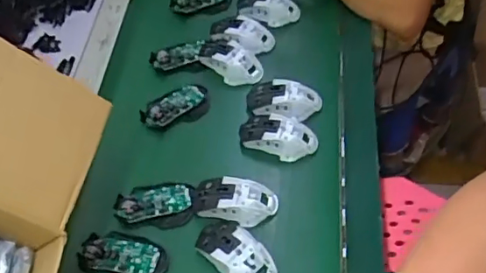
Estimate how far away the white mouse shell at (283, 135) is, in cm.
80.4
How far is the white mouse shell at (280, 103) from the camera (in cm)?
84.8
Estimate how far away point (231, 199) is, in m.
0.720
